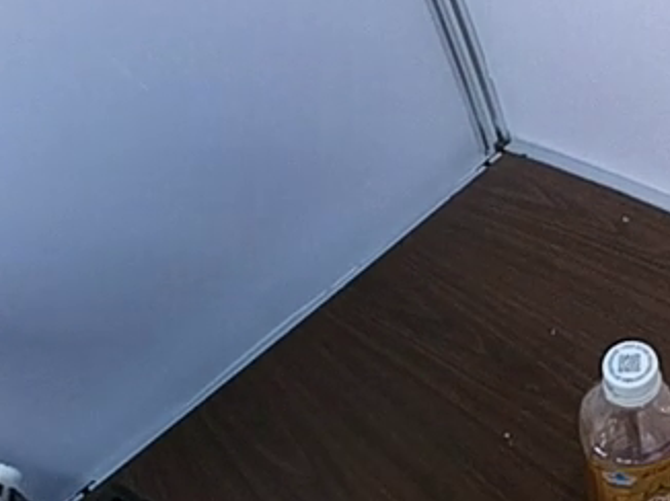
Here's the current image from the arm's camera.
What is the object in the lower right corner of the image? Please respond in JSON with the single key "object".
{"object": "plastic bottle"}
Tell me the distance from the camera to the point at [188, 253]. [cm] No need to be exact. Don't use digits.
Seventy centimetres.
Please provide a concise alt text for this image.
A plastic bottle stands on a dark wood-grain surface enclosed by pale panels.
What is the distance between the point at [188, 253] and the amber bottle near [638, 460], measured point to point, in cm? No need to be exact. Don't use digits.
Forty-nine centimetres.
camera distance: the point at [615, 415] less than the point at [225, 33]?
Yes.
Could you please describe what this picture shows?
The picture shows a dark brown wood-grain surface bordered by two pale panels that meet in a corner, with a white-capped plastic bottle partly visible at the edge of the view.
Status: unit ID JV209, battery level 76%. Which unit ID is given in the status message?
The unit ID given is JV209.
